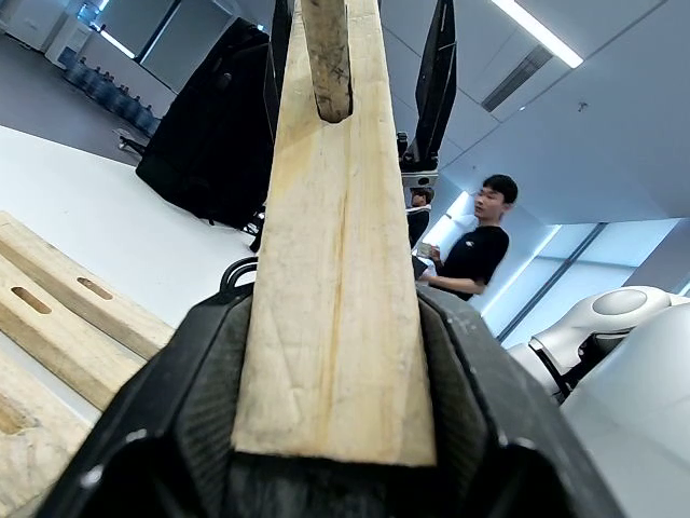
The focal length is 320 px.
[request] farther from camera: pixel [286, 166] or pixel [332, 354]?
[reply] Pixel [286, 166]
[request] i need the depth for pixel [459, 304]
[cm]
[reply] 7.0 centimetres
[request] Guess how far pixel [428, 330] is from the lens. [cm]
[reply] 7.0 centimetres
[request] Depth to pixel [349, 237], please. [cm]
[reply] 8.3 centimetres
[request] From this vantage point, how far off is pixel [659, 467] in cm?
[reply] 15.0 centimetres
